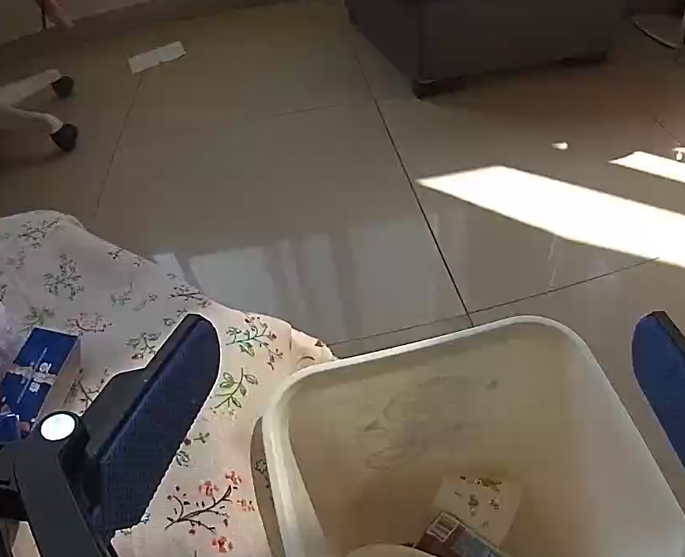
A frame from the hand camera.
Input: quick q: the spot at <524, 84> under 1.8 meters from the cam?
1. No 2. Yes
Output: 2
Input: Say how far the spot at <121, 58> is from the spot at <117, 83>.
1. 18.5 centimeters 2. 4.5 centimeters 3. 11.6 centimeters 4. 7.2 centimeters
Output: 1
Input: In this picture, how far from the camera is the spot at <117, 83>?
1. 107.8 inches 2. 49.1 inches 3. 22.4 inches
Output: 2
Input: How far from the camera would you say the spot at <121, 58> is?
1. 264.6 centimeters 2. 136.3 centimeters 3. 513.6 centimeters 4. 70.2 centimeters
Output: 2
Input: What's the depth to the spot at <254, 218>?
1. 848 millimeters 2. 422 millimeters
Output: 1
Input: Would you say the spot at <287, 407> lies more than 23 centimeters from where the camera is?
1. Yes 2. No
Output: 1
